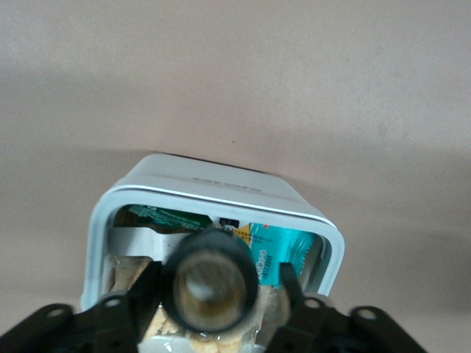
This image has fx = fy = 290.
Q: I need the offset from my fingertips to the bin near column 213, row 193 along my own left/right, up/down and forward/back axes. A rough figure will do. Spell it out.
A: Left by zero centimetres, up by five centimetres, forward by one centimetre
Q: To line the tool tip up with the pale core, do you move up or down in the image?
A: Up
